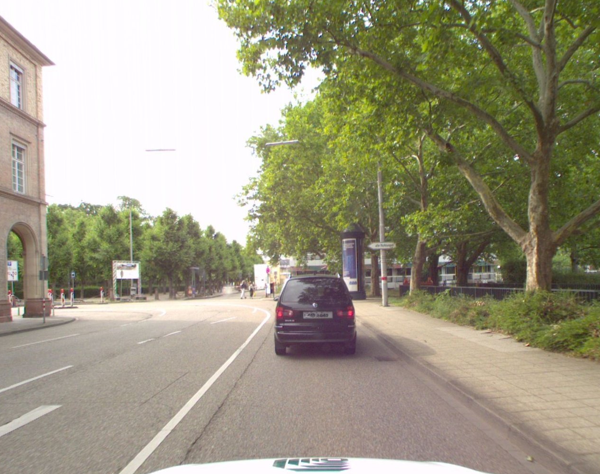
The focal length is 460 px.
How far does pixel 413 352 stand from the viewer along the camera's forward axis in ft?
29.1

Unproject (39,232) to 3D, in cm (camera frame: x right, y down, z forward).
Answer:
(-1353, -19, 2436)

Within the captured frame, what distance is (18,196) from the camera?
2258 centimetres

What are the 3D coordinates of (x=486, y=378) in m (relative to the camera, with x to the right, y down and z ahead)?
(2.63, 1.97, 6.31)

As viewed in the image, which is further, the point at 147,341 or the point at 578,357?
the point at 147,341

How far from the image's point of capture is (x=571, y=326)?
26.2 feet

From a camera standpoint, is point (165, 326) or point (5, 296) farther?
point (5, 296)

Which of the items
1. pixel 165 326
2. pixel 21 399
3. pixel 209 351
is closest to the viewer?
pixel 21 399

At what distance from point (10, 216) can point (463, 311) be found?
2056 centimetres

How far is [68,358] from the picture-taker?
9690 millimetres

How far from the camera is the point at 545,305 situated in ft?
32.0

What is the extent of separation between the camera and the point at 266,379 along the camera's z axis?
23.6 ft

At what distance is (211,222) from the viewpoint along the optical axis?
7147 centimetres

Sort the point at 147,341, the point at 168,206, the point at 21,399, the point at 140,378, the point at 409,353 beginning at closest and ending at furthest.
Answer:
the point at 21,399 → the point at 140,378 → the point at 409,353 → the point at 147,341 → the point at 168,206

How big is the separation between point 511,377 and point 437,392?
1.08m

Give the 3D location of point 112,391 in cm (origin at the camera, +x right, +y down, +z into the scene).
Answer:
(-269, 220, 647)

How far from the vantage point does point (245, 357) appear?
9430mm

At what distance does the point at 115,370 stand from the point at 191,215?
5009cm

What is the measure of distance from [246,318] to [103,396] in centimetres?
1308

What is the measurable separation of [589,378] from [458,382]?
5.51 ft

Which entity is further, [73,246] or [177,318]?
[73,246]

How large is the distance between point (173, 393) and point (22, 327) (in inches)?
607

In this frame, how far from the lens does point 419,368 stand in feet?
25.7
